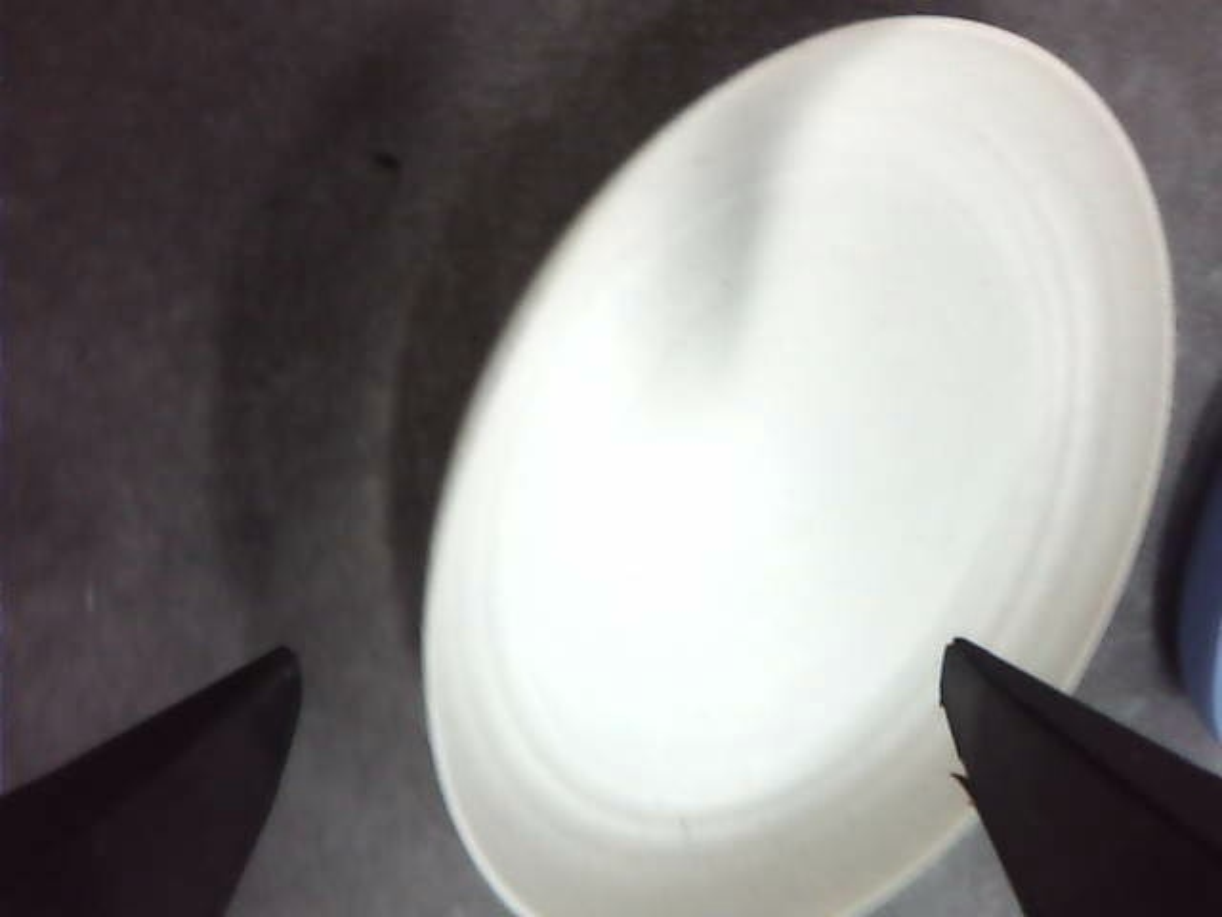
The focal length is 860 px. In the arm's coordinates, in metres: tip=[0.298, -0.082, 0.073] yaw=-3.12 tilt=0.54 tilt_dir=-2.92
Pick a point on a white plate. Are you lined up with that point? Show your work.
White plate: at (800, 478)
Spot straight below the gripper: (504, 564)
Offset right in the image ~ 0.075 m
Offset up in the image ~ 0.004 m
Image right, in the arm's axes = (cos(yaw), sin(yaw)) = (cos(-3.12), sin(-3.12)) = (-1.000, -0.022)
Image up, in the arm's axes = (-sin(yaw), cos(yaw)) = (0.022, -1.000)
Move = offset right * image right + offset up * image up = 0.075 * (-1.000, -0.022) + 0.004 * (0.022, -1.000) = (-0.075, -0.006) m
Target = tip + move = (0.298, -0.082) + (-0.075, -0.006) = (0.223, -0.088) m
Distance to move = sqrt((-0.075)**2 + (-0.006)**2) = 0.075 m
Lined up (within 0.02 m)? 0.075 >= 0.02, so no
